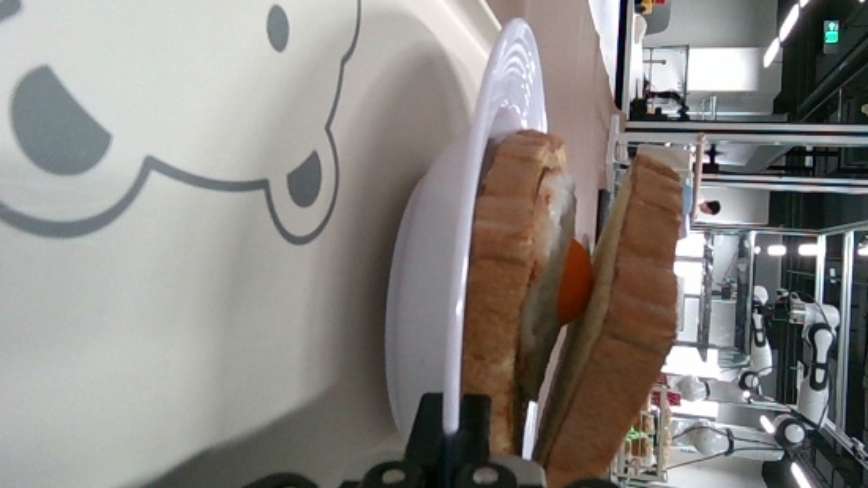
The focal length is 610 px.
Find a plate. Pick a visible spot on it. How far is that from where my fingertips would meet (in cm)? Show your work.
Where the fingertips would meet: pixel (454, 451), depth ≈ 16.4 cm
Plate: pixel (426, 299), depth ≈ 15.9 cm
Forward = object depth − fingertip depth = 15.9 − 16.4 = -0.5 cm
Right of the fingertips ≈ -0.7 cm
Down from the fingertips ≈ -4.2 cm
Straight-line distance = √(forward² + right² + down²) = √((-0.5)² + (-0.7)² + (-4.2)²) = 4.3 cm
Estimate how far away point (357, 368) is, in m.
0.19
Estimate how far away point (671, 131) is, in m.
1.22
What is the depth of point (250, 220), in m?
0.14
